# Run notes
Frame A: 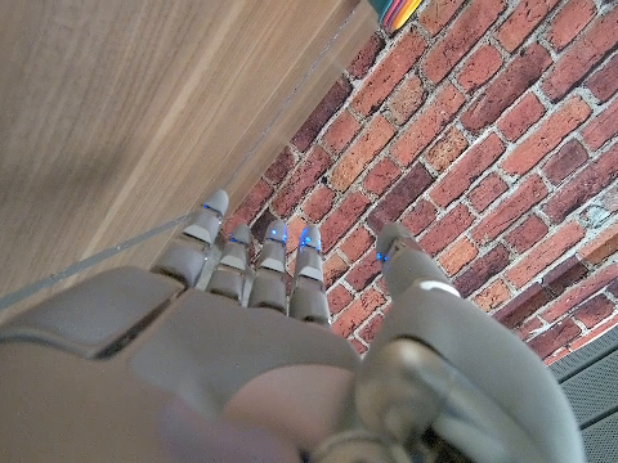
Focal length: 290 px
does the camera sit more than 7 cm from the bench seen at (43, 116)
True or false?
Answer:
True.
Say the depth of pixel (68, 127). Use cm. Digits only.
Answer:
14.6
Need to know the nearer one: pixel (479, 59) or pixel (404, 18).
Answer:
pixel (404, 18)
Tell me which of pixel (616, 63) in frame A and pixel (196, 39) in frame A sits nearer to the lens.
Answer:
pixel (196, 39) in frame A
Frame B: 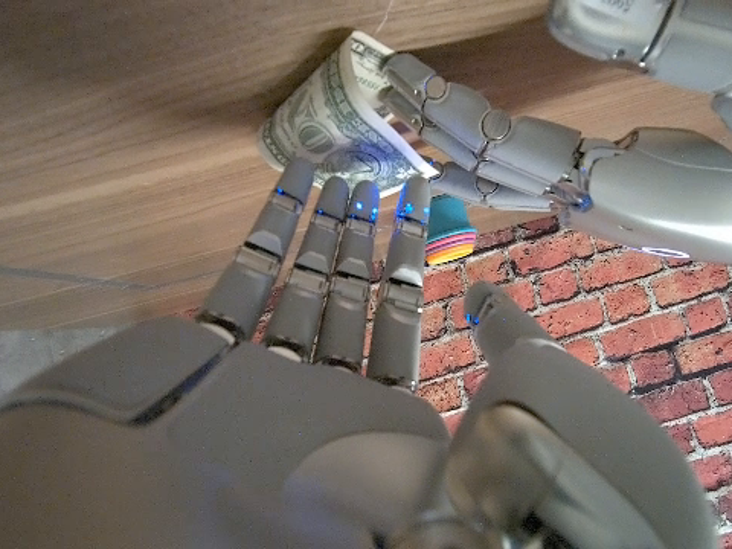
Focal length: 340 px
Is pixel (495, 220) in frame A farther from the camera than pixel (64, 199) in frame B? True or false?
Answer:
True.
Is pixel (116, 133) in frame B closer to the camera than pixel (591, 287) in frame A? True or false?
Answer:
True.
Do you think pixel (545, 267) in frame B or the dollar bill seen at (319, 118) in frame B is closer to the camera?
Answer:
dollar bill seen at (319, 118) in frame B
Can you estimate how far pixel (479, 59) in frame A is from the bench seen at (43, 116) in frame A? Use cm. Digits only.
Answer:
74.4
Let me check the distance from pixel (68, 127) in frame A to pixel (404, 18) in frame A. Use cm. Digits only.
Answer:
36.5
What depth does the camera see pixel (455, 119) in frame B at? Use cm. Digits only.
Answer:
15.6
